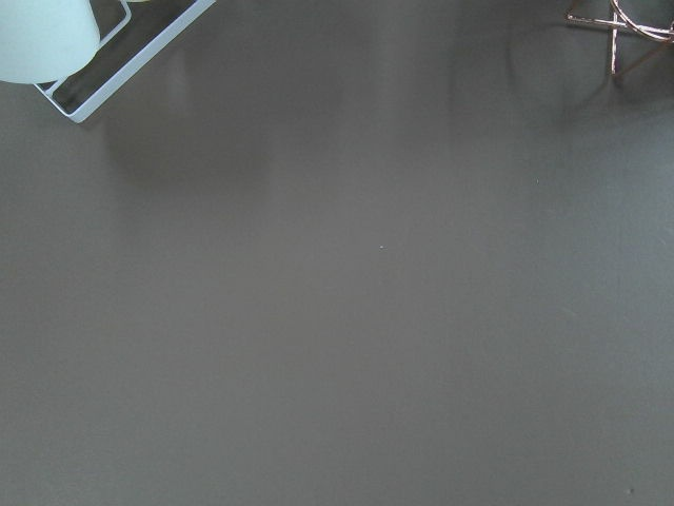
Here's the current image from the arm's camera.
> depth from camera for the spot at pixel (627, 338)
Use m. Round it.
0.37 metres or so.
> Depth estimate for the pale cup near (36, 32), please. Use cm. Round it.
It's 26 centimetres away.
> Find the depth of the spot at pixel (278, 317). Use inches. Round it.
It's 14 inches away.
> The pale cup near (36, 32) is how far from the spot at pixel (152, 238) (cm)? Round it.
Just about 15 centimetres.
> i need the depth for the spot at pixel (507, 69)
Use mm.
Its depth is about 381 millimetres.
